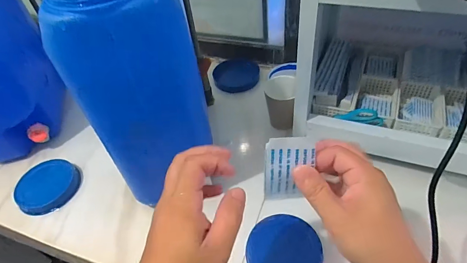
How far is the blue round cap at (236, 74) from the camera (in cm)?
83.4
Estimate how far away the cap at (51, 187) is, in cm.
64.3
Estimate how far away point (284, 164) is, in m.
0.314
